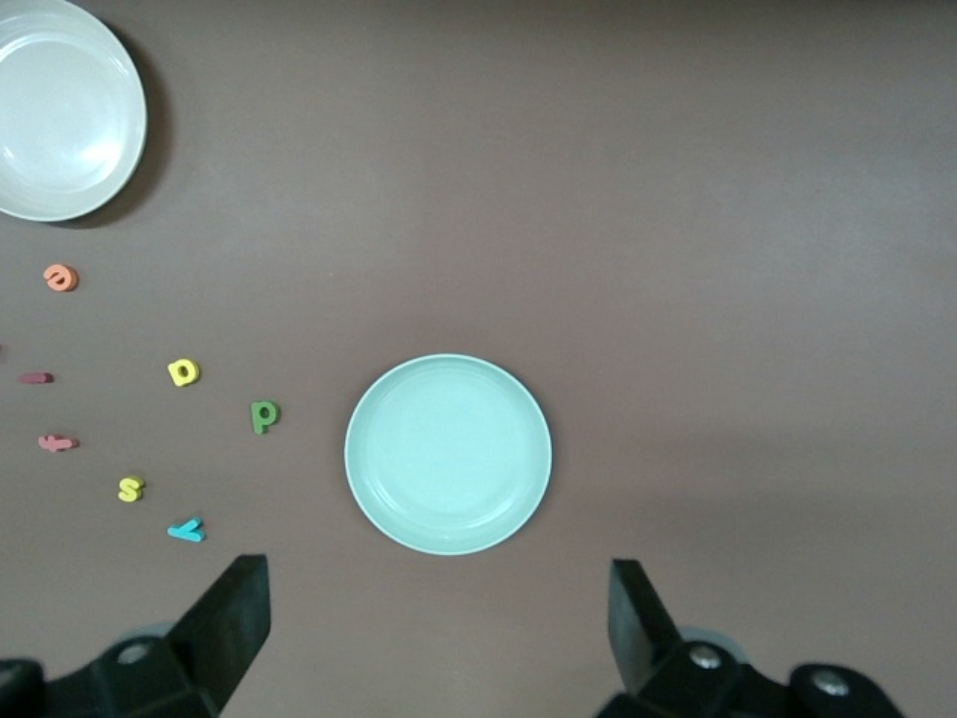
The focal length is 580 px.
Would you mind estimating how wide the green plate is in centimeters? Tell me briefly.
Approximately 20.1 centimeters.

